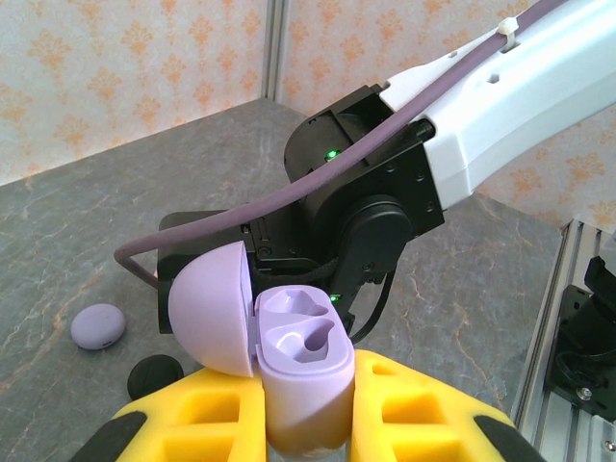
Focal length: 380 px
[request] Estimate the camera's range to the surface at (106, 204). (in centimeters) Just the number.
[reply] 54.6
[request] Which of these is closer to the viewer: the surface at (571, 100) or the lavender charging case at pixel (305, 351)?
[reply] lavender charging case at pixel (305, 351)
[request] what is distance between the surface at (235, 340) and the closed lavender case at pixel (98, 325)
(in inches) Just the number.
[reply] 14.5
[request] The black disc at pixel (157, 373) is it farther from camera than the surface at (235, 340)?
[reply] yes
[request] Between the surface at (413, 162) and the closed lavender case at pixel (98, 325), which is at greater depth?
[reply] closed lavender case at pixel (98, 325)
